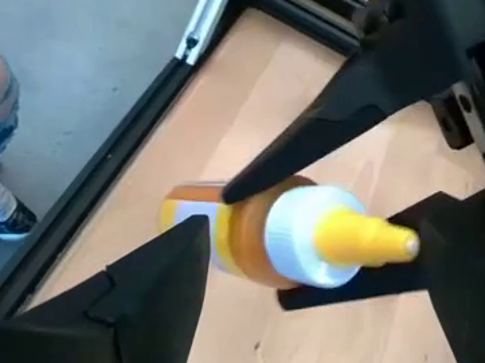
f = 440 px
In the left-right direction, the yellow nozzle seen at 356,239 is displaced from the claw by 0.4 inches to the right.
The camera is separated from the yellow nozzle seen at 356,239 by 4.4 inches.
